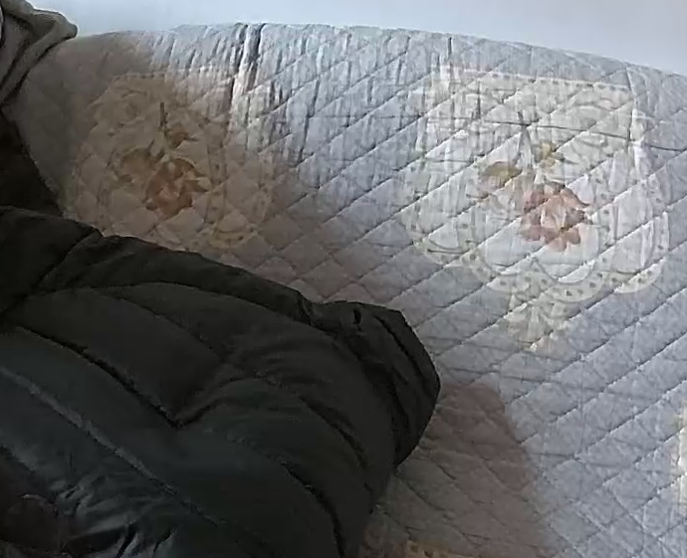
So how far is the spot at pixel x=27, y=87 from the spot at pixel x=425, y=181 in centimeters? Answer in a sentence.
The actual distance between the spot at pixel x=27, y=87 and the spot at pixel x=425, y=181 is close to 39.0 centimeters.
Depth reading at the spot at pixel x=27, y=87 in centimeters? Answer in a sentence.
By my estimate, the spot at pixel x=27, y=87 is 53.0 centimeters from the camera.
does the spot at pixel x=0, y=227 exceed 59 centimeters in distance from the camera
No
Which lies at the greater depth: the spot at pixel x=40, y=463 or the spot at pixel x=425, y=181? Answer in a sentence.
Given the spot at pixel x=40, y=463 and the spot at pixel x=425, y=181, the farther one from the lens is the spot at pixel x=425, y=181.
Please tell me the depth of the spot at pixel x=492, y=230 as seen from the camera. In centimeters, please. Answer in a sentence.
From the viewpoint of this photo, the spot at pixel x=492, y=230 is 42.4 centimeters away.
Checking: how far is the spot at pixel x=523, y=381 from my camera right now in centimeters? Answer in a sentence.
The camera is separated from the spot at pixel x=523, y=381 by 39.4 centimeters.
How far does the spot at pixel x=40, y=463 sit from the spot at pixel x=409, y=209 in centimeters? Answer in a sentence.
The distance from the spot at pixel x=409, y=209 to the spot at pixel x=40, y=463 is 31.6 centimeters.
